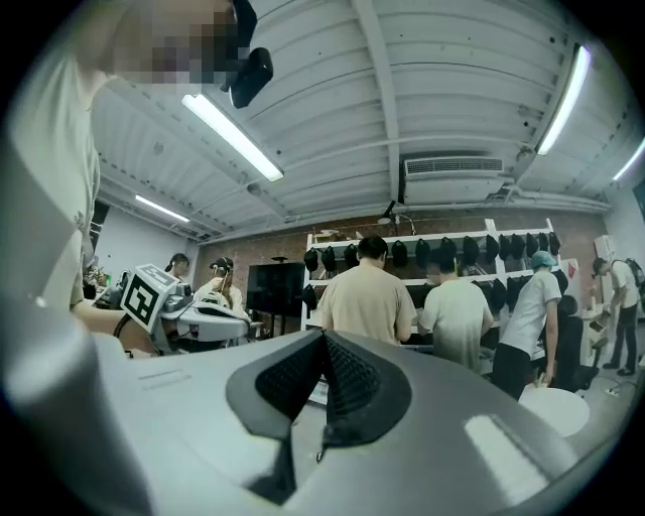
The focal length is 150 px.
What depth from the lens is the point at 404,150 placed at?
1.434 m

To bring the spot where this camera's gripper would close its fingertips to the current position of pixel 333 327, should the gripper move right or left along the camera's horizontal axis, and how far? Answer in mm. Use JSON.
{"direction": "right", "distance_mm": 54}

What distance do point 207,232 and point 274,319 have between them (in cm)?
340.9

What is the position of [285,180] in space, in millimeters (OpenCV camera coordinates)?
(-595, -1136, 2119)

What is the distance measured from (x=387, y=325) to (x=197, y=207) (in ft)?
13.093

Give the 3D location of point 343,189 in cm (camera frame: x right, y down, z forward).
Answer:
(28.3, -104.2, 227.3)

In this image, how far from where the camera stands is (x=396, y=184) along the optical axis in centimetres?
177.8

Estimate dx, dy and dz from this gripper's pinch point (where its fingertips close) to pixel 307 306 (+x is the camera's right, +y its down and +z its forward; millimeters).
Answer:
(-179, 495, 1476)

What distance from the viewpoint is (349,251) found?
1.498 meters

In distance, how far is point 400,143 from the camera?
135.7cm

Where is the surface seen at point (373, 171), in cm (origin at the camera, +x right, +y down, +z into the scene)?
(64.9, -113.5, 184.3)

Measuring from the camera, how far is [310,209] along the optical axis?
9.426 ft

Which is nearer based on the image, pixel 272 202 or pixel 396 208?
pixel 396 208

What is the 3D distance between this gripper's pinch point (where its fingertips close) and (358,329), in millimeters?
705

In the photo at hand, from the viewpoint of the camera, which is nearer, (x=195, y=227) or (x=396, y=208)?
(x=396, y=208)

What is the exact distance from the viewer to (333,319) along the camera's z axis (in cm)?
84.9

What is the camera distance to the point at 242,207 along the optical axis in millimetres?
2822

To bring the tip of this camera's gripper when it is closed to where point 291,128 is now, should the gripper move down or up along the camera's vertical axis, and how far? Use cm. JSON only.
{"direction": "up", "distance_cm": 137.2}

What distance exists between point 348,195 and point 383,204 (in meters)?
0.603

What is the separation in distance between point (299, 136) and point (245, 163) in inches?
34.52

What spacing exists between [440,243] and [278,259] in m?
2.063

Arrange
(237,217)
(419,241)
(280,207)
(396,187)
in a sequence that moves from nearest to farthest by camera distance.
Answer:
1. (419,241)
2. (396,187)
3. (280,207)
4. (237,217)

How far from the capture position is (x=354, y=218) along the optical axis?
238.3cm

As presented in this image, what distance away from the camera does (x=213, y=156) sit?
1.428 m

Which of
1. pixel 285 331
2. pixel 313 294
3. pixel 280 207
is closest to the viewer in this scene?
pixel 313 294

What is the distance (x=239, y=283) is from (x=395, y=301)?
3218 mm

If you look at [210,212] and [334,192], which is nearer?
[334,192]
